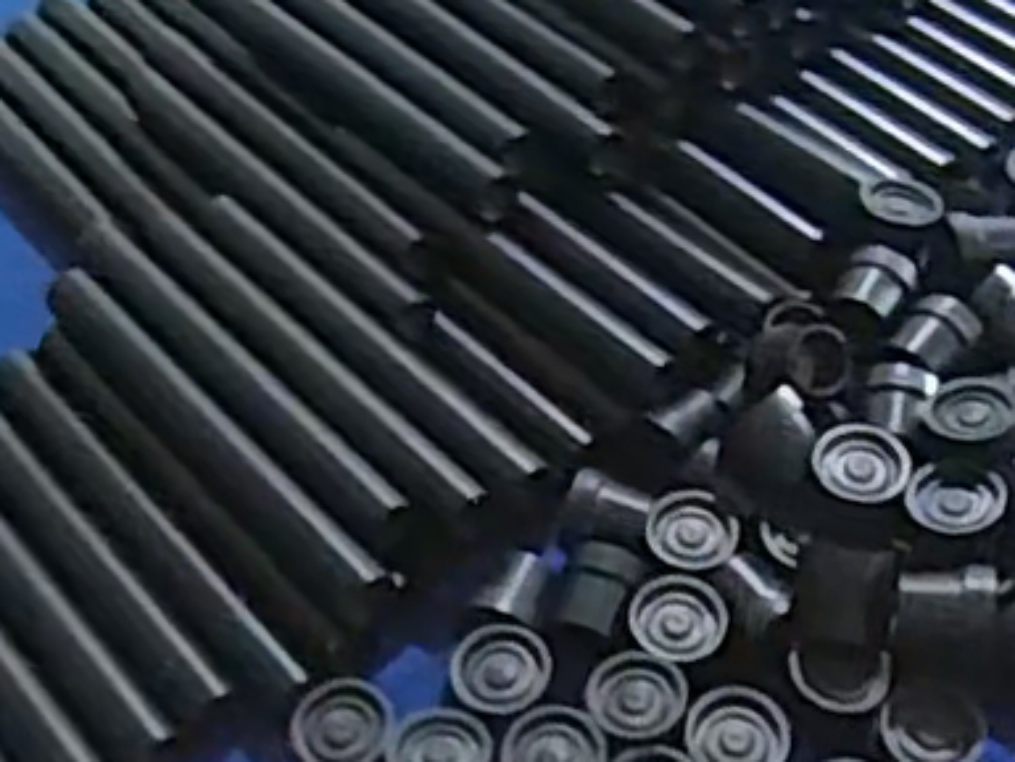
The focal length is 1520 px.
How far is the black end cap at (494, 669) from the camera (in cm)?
55.4
